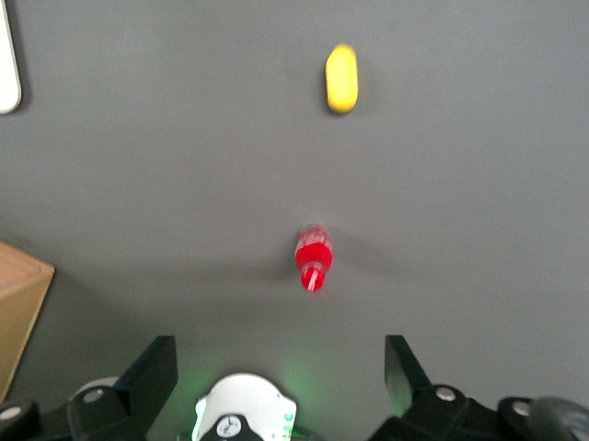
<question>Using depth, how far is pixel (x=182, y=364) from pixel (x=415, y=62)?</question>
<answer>approximately 64.7 cm</answer>
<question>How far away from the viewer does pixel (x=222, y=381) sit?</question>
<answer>approximately 64.1 cm</answer>
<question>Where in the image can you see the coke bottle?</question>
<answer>(x=311, y=255)</answer>
